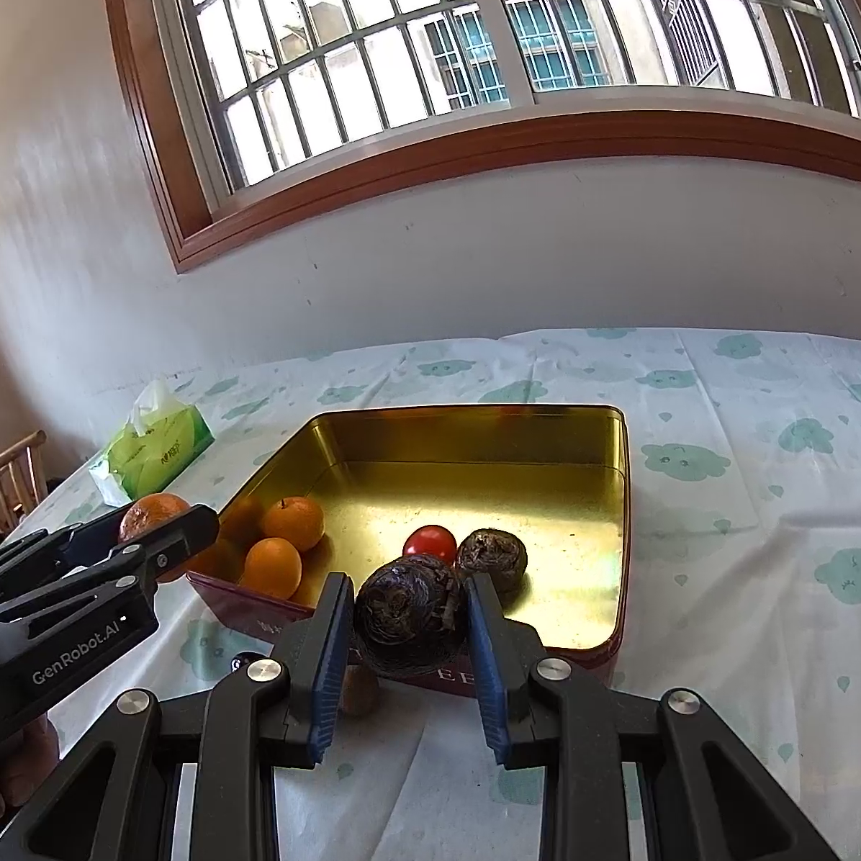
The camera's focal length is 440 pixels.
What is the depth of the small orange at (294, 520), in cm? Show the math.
Physical size ~ 4.0 cm
Edges: (269, 508), (323, 534)
Apparent size = sqrt((323 - 269)**2 + (534 - 508)**2) = 60 px
Depth = focal length * physical size / apparent size = 440 * 4.0 / 60 = 29.3 cm
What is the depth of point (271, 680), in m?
0.074
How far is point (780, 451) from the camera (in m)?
0.241
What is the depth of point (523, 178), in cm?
50.1
